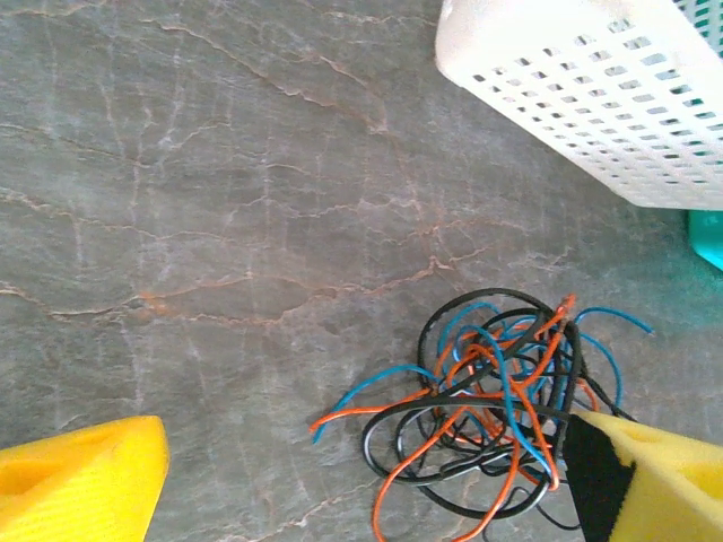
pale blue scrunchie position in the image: Not found.
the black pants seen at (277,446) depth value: Not in the image.
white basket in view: Yes.
